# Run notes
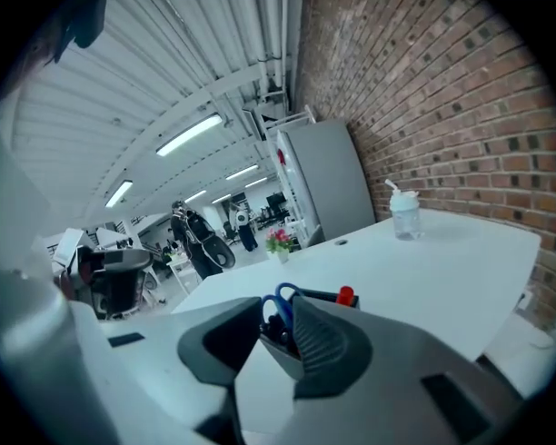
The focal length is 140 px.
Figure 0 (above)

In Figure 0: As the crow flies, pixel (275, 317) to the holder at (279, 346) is 4cm.
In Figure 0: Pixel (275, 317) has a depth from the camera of 14cm.
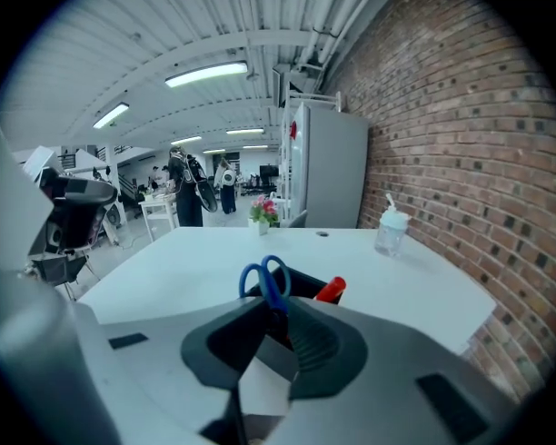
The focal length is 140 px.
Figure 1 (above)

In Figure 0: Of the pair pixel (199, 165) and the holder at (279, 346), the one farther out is pixel (199, 165).
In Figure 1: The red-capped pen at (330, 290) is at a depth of 12cm.
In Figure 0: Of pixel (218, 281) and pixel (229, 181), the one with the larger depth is pixel (229, 181).
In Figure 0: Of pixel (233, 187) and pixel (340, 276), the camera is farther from pixel (233, 187).
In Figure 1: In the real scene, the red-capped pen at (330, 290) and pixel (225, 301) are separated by 23cm, point to point.
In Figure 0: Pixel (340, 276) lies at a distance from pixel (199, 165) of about 414cm.
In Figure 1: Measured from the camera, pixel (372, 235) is 55cm away.
